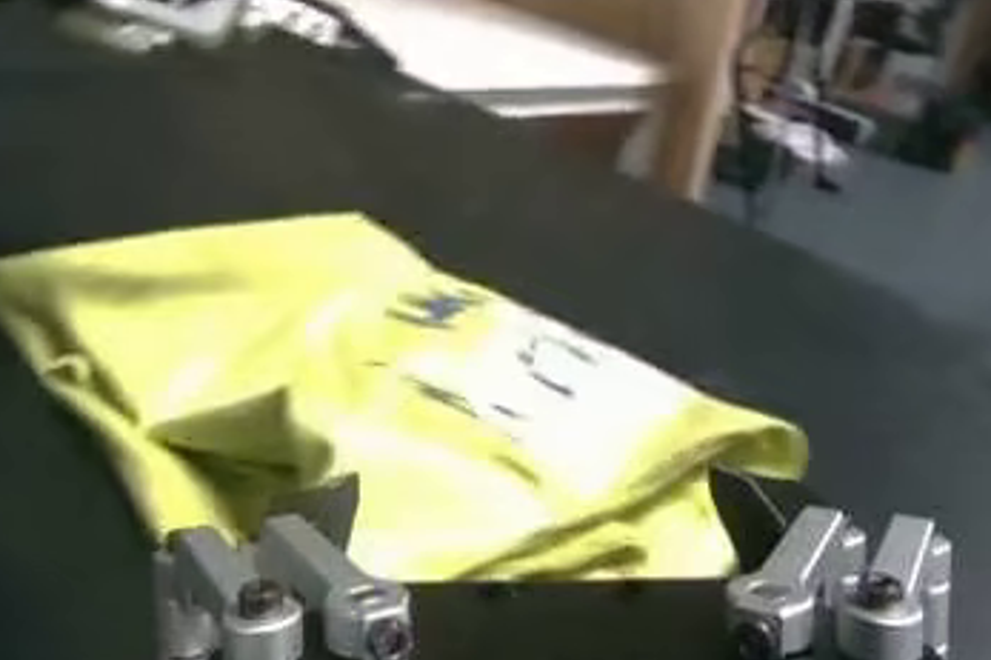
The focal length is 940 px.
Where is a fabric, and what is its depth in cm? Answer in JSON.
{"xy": [275, 361], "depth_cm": 35.4}
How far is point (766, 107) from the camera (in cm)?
447.3
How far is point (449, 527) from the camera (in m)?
0.282
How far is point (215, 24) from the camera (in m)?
0.306
